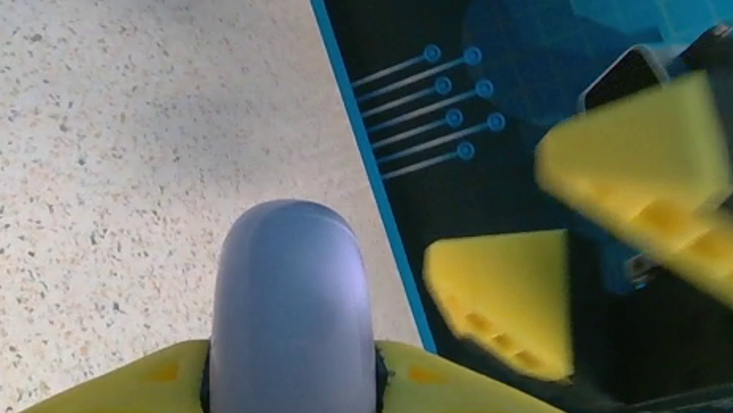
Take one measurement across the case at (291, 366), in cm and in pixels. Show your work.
True span ≈ 1.9 cm
Opposite edges: (208, 366), (375, 366)
Span in the image = 375 - 208 = 167 px
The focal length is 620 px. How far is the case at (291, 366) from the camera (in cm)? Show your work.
Depth = focal length × true span / span in the image = 620 × 1.9 / 167 = 7.1 cm
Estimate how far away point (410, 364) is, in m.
0.08
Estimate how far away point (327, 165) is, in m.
0.54
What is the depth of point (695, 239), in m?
0.15
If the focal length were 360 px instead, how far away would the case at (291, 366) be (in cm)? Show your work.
Depth = focal length × true span / span in the image = 360 × 1.9 / 167 = 4.1 cm
